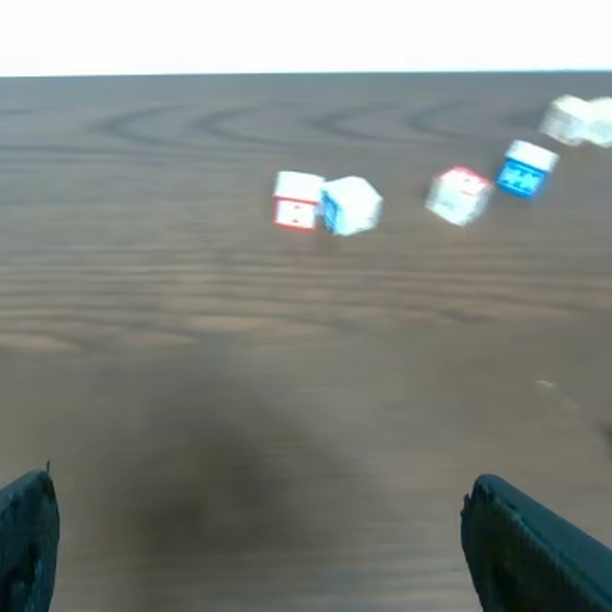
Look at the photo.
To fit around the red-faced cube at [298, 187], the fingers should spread 33 mm.
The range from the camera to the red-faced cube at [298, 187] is 413 mm.
